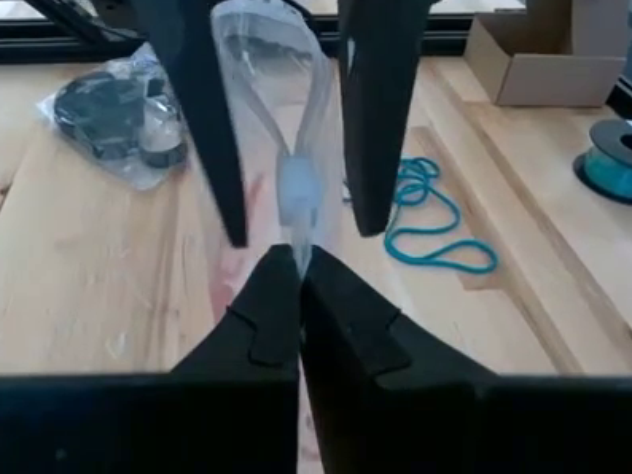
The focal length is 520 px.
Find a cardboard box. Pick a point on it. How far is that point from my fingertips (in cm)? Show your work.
Where the fingertips would meet: at (306, 273), depth ≈ 10.9 cm
Cardboard box: at (581, 5), depth ≈ 42.7 cm
Forward = object depth - fingertip depth = 42.7 - 10.9 = 31.8 cm
Right of the fingertips ≈ 26.1 cm
Down from the fingertips ≈ -16.9 cm
Distance = √(forward² + right² + down²) = √(31.8² + 26.1² + (-16.9)²) = 44.5 cm
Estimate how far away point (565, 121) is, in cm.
47.2
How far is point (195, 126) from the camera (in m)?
0.102
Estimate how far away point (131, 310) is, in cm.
30.4
